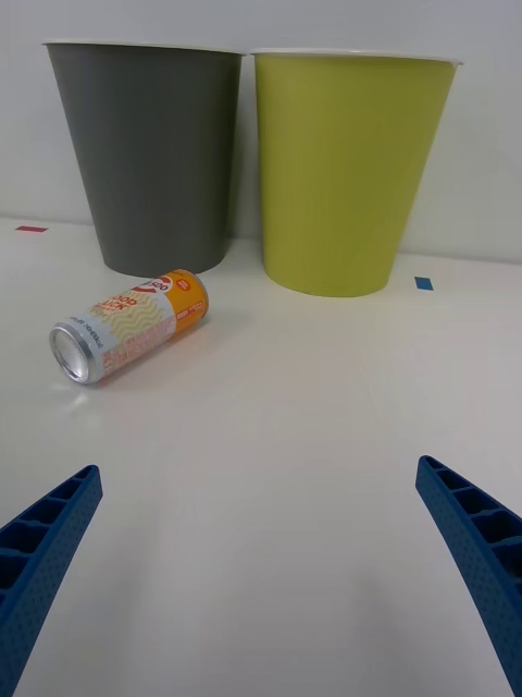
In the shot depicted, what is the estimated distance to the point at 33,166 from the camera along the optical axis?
2.083ft

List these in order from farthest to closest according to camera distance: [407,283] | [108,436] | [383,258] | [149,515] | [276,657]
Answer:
[407,283] → [383,258] → [108,436] → [149,515] → [276,657]

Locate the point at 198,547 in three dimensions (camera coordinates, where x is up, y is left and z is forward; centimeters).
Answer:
(-10.4, 3.2, 22.4)

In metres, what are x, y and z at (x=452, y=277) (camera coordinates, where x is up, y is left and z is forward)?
(0.094, -0.251, 0.551)

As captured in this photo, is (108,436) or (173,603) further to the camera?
(108,436)

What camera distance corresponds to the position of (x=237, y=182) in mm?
593

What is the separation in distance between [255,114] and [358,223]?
0.219m

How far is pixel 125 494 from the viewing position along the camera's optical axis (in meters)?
0.249

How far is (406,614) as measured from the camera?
20.0 cm

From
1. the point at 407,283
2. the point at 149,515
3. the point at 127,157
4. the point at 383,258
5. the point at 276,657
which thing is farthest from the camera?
the point at 407,283

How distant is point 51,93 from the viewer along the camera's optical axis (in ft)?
1.880

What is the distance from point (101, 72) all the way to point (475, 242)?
0.504 metres

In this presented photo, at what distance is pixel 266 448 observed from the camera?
286mm

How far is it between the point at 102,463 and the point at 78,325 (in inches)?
4.06

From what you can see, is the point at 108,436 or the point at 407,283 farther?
the point at 407,283

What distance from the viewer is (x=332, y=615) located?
0.650 ft

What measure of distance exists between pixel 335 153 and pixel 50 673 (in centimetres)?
42.0

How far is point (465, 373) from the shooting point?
1.216ft

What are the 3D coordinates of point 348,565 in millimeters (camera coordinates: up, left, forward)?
(-112, -46, 219)

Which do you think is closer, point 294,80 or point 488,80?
point 294,80

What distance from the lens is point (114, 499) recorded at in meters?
0.247

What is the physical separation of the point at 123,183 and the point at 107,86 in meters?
0.089

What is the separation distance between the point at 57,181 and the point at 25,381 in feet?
1.434
